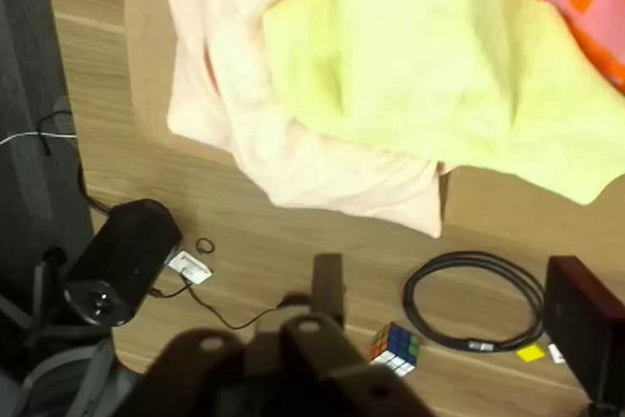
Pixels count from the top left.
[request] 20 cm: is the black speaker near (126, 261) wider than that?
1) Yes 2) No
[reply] 2
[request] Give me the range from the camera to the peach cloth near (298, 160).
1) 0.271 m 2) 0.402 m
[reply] 2
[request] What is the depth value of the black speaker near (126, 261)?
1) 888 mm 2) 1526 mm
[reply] 1
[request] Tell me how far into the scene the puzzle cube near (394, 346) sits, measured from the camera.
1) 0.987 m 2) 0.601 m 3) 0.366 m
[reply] 1
